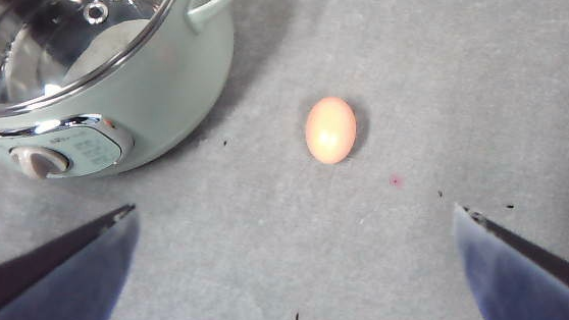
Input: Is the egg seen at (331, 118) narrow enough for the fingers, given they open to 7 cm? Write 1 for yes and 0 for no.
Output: 1
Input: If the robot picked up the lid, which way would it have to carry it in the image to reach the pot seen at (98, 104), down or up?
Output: down
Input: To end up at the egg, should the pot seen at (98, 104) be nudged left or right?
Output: right
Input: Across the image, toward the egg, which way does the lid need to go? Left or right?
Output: right
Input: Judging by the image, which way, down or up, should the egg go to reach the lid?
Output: up
